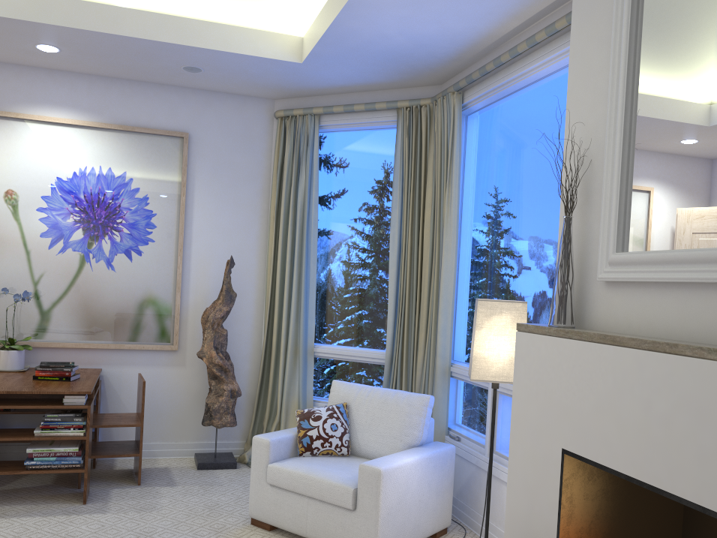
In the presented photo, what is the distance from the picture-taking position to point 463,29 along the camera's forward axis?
329 cm

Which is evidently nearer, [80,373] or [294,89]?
[80,373]

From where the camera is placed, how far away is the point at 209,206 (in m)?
4.54

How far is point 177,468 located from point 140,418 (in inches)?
21.4

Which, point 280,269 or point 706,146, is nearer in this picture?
point 706,146

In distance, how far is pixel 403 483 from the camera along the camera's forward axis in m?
2.95

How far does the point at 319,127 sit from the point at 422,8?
158 cm

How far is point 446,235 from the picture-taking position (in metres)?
3.82

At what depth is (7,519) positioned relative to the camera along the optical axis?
3.16 metres

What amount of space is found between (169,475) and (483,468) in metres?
1.95

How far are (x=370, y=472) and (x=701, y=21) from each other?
6.73 ft

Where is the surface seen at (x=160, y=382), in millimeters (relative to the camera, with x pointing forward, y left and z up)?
(4428, 1337, -763)

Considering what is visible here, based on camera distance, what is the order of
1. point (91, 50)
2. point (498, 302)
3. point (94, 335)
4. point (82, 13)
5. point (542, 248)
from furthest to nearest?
point (94, 335) → point (91, 50) → point (82, 13) → point (542, 248) → point (498, 302)

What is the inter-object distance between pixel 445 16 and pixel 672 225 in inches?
71.3

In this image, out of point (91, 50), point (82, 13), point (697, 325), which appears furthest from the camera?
point (91, 50)

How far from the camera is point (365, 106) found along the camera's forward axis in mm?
4290

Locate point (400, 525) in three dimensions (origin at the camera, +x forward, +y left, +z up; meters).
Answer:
(2.94, -0.19, -1.15)

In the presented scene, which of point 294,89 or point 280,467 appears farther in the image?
point 294,89

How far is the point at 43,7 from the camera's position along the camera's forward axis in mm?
3481

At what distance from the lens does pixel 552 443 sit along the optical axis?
2.00 meters

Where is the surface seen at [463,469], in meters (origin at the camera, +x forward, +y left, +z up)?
(3.56, -0.57, -1.08)

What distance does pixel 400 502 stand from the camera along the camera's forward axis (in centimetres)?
294

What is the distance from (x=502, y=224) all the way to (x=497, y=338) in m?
1.09
